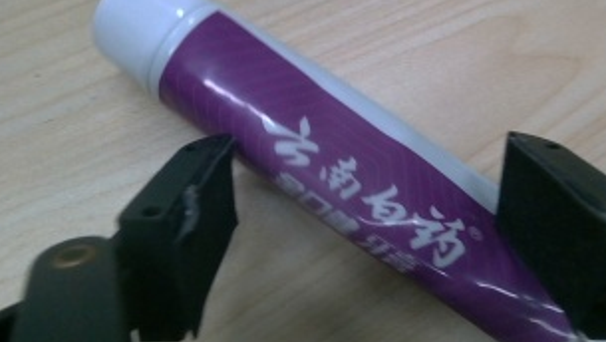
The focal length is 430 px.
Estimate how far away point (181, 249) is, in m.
0.065
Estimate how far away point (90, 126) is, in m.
0.124
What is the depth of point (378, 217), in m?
0.098
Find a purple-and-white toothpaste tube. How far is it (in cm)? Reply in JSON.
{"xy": [388, 189], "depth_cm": 9.8}
